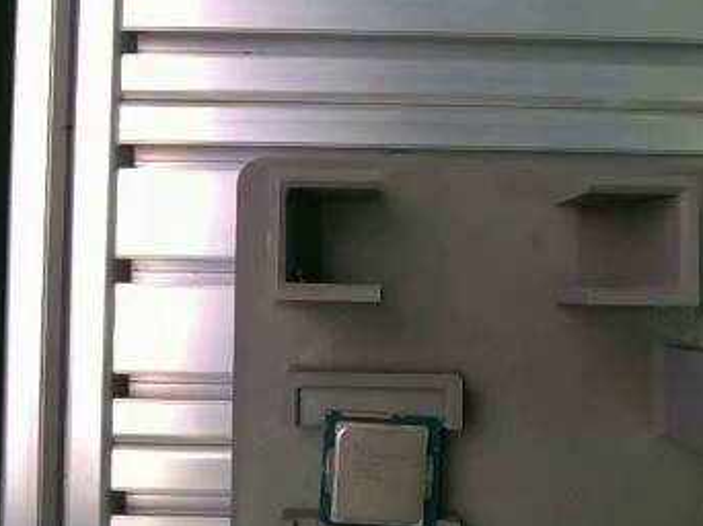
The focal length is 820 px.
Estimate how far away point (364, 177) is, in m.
0.237
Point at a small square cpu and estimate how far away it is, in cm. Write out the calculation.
Location: (381, 481)
Edge pixels: (324, 467), (439, 474)
Size in the image = √((439 - 324)² + (474 - 467)²) = 115 px
Physical size ≈ 3.7 cm
Depth = focal length · physical size / size in the image = 820 · 3.7 / 115 = 26.4 cm
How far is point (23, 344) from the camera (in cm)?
27.9
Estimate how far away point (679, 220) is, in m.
0.240
